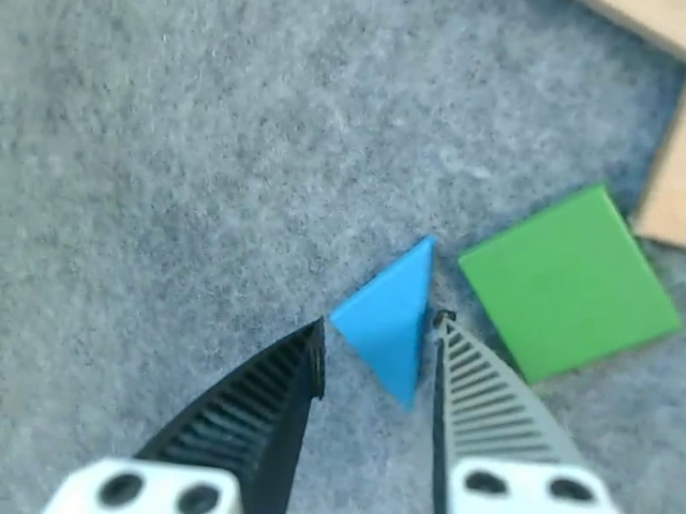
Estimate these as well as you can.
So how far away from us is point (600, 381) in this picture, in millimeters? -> Roughly 118 mm from the viewpoint.
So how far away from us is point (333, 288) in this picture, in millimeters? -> Roughly 140 mm from the viewpoint.
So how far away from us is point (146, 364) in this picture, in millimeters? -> Roughly 175 mm from the viewpoint.
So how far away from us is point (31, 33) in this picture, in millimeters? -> Roughly 167 mm from the viewpoint.
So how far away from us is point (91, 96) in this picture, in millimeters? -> Roughly 161 mm from the viewpoint.
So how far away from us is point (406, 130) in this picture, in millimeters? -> Roughly 123 mm from the viewpoint.
